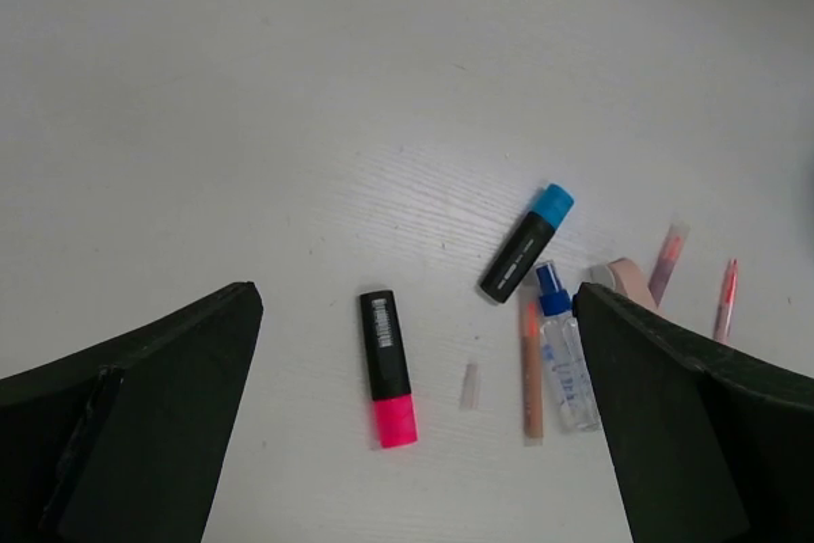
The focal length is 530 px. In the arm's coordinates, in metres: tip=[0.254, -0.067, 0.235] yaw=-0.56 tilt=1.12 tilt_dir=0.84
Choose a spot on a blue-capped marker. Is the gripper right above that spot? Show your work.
Blue-capped marker: at (540, 221)
Spot straight below the gripper: (317, 324)
Gap right in the image ≈ 0.166 m
Gap up in the image ≈ 0.080 m
Image right, in the arm's axes = (cos(yaw), sin(yaw)) = (cos(-0.56), sin(-0.56)) = (0.847, -0.531)
Image up, in the arm's axes = (-sin(yaw), cos(yaw)) = (0.531, 0.847)
Move = gap right × image right + gap up × image up = 0.166 × (0.847, -0.531) + 0.080 × (0.531, 0.847) = (0.183, -0.020) m
Goal = tip + move = (0.254, -0.067) + (0.183, -0.020) = (0.437, -0.087) m
Length of the move = √(0.183² + (-0.020)²) = 0.184 m
Lined up (within 0.02 m)? 0.184 ≥ 0.02, so no
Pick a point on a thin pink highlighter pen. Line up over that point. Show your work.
Thin pink highlighter pen: at (730, 278)
Spot straight below the gripper: (317, 324)
Gap right in the image ≈ 0.375 m
Gap up in the image ≈ 0.044 m
Image right, in the arm's axes = (cos(yaw), sin(yaw)) = (cos(-0.56), sin(-0.56)) = (0.847, -0.531)
Image up, in the arm's axes = (-sin(yaw), cos(yaw)) = (0.531, 0.847)
Move = gap right × image right + gap up × image up = 0.375 × (0.847, -0.531) + 0.044 × (0.531, 0.847) = (0.341, -0.162) m
Goal = tip + move = (0.254, -0.067) + (0.341, -0.162) = (0.595, -0.229) m
Length of the move = √(0.341² + (-0.162)²) = 0.378 m
Already lined up (within 0.02 m)? 0.378 ≥ 0.02, so no
